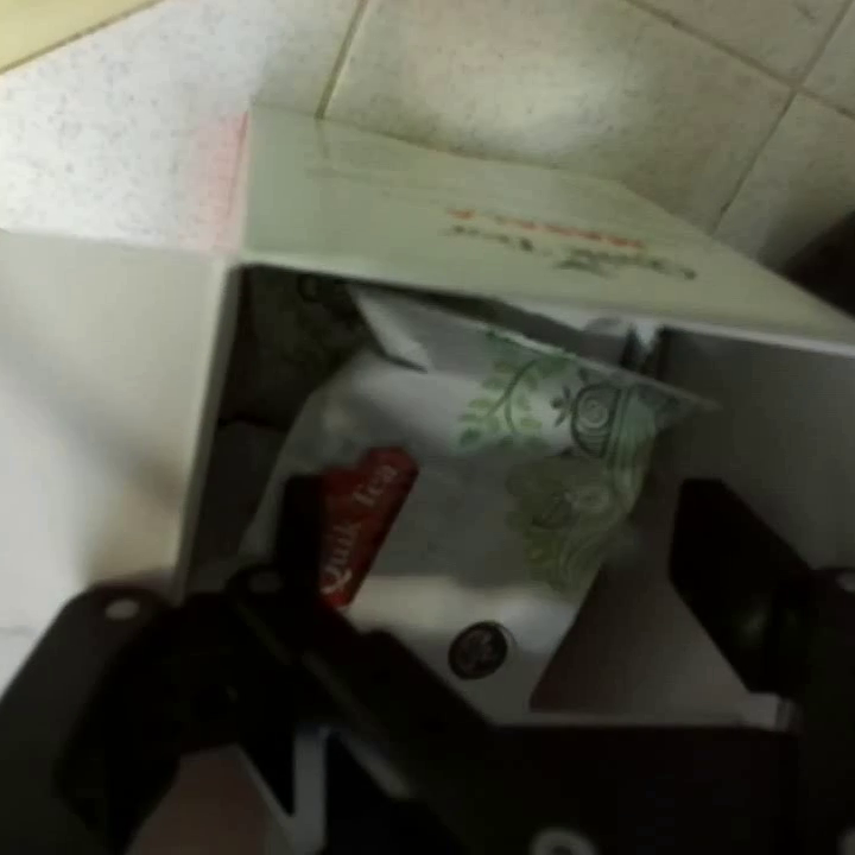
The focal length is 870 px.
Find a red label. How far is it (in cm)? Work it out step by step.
Position in the image: (372, 517)
Edge pixels: (323, 505), (385, 536)
Span in pixels = √((385 − 323)² + (536 − 505)²) = 69 px
Physical span ≈ 1.3 cm
Depth = focal length × physical span / span in pixels = 870 × 1.3 / 69 = 16.4 cm
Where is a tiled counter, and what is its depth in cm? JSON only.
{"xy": [582, 83], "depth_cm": 21.6}
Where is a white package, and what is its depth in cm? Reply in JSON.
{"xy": [463, 499], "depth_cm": 16.0}
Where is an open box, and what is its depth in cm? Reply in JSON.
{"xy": [819, 441], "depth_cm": 13.8}
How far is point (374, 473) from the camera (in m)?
0.156
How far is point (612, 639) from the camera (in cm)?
17.8
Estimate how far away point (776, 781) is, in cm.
8.7
